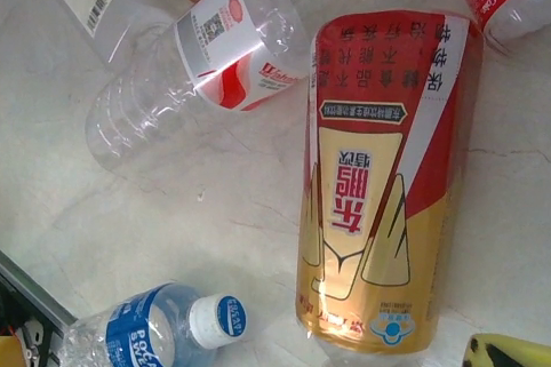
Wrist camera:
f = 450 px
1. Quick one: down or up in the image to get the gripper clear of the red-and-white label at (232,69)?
Down.
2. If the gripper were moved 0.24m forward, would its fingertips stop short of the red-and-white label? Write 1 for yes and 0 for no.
0
